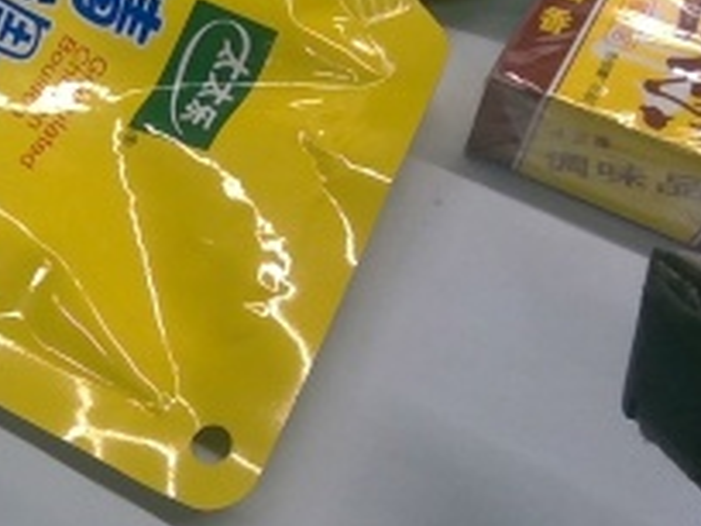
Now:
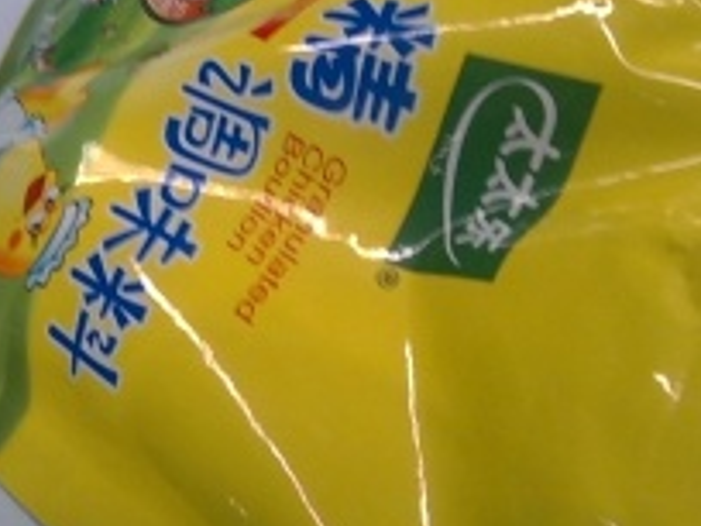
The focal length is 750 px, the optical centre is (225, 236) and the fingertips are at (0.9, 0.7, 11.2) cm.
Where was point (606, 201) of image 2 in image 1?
[274, 102]
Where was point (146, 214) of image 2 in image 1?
out of view
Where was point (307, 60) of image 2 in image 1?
out of view
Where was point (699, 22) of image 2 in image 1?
[333, 2]
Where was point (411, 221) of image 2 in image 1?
[149, 103]
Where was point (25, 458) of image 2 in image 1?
out of view
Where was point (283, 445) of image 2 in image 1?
[53, 252]
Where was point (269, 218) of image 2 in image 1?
[45, 94]
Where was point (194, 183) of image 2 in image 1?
out of view
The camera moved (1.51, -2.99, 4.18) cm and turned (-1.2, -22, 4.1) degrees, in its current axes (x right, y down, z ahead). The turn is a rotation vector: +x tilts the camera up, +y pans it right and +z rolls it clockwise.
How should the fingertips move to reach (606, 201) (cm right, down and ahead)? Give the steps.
Match in image 1: (274, 102)
Lens distortion: small
Corrected for the turn = (274, 102) rotated by (1.2, 22, -4.1) degrees = (575, 56)
Disparity in y = 56 − 201 = -145 px
Pixels from centre = 56 − 236 = -180 px
Depth = (focal length × move down − pixels from centre × move ahead) / disparity = (750 × (-2.99) − (-180) × 4.18) / (-145) = (-2242.5 − (-752.4)) / (-145) = -1490.1 / (-145) = 10.3 cm
Right of the camera = (x − centre x) × depth / focal length = (606 − 225) × 10.3 / 750 = 5.2 cm
Down from the camera = (y − centre y) × depth / focal length = (201 − 236) × 10.3 / 750 = -0.5 cm
From the fingertips = (right, down, depth) − fingertips = (5.2, -0.5, 10.3) − (0.9, 0.7, 11.2) = (4.3, -1.2, -0.9) cm
Between the fingers? maybe
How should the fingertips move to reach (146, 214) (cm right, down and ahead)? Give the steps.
Match in image 1: out of view, so can't triangulate
Depth ≈ 12.7 cm
Right of the camera = (x − centre x) × depth / focal length = (146 − 225) × 12.7 / 750 = -1.3 cm
Down from the camera = (y − centre y) × depth / focal length = (214 − 236) × 12.7 / 750 = -0.4 cm
From the fingertips = (right, down, depth) − fingertips = (-1.3, -0.4, 12.7) − (0.9, 0.7, 11.2) = (-2.2, -1.1, 1.5) cm
Between the fingers? no
